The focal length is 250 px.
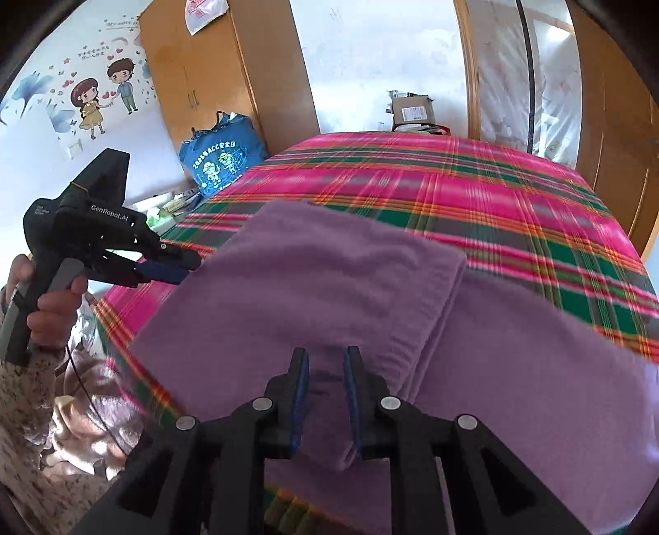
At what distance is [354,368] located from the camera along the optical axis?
98 mm

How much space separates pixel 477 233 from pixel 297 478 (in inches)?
10.20

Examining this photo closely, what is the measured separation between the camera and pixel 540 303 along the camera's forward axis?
12.6cm

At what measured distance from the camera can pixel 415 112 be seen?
39.35 inches

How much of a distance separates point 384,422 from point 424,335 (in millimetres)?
68

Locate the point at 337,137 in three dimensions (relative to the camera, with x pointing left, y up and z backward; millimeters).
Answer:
(-29, 415, -601)

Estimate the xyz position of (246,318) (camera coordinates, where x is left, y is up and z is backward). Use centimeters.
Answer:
(5.5, -2.0, -16.6)

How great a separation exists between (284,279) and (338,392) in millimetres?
91

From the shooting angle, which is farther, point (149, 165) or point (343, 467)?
point (149, 165)

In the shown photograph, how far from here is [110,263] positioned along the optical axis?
0.594 ft

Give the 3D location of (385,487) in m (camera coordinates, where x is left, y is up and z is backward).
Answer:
(-0.028, -0.095, -0.092)

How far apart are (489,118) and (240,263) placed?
1715 mm

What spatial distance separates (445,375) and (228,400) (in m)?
0.12

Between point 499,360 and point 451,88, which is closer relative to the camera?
point 499,360

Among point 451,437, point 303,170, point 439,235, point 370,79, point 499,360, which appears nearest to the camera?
point 451,437

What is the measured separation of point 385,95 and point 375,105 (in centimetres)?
9.3

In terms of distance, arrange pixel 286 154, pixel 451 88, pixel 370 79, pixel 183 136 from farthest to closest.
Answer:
pixel 183 136
pixel 370 79
pixel 451 88
pixel 286 154

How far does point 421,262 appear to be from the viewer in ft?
0.52

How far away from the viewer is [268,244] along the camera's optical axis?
0.20 meters

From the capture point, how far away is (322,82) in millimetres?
1162

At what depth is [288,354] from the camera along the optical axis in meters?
0.14

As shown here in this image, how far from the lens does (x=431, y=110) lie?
101.1cm

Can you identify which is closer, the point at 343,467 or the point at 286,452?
the point at 286,452
